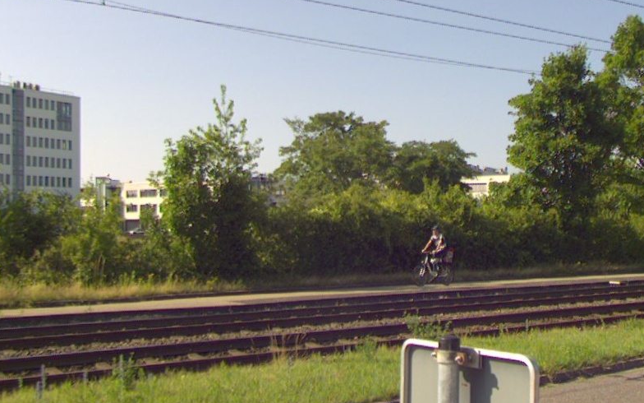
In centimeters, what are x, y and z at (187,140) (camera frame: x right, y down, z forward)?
(-395, -173, 2420)

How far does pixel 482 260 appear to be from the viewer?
3089 centimetres

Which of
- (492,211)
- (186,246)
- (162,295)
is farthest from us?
(492,211)

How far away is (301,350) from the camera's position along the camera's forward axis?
11.2 metres

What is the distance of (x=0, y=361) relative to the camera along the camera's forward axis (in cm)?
1046

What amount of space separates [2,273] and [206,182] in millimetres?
6225

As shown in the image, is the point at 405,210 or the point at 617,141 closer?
the point at 405,210

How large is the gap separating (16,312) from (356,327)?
879 centimetres

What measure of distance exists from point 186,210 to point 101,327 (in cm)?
976

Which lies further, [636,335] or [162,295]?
[162,295]

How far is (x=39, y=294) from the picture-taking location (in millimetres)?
21050

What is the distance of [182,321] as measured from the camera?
51.3 ft

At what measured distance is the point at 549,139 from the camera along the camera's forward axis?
33.2 meters

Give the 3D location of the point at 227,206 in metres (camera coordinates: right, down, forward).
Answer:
(-2.88, 0.14, 24.87)

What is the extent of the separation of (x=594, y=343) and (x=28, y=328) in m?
9.99

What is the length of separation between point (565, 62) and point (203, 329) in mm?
24179

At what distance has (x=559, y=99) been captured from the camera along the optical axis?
32959 millimetres

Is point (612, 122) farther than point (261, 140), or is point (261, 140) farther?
point (612, 122)

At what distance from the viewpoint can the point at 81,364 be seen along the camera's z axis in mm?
11022

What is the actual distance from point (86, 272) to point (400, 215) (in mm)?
11367

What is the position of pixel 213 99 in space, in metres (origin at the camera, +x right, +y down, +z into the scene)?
(-3.24, -2.92, 24.57)

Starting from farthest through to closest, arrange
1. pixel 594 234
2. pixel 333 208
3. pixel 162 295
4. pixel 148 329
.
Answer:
pixel 594 234 > pixel 333 208 > pixel 162 295 > pixel 148 329

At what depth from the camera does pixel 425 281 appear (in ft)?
91.7
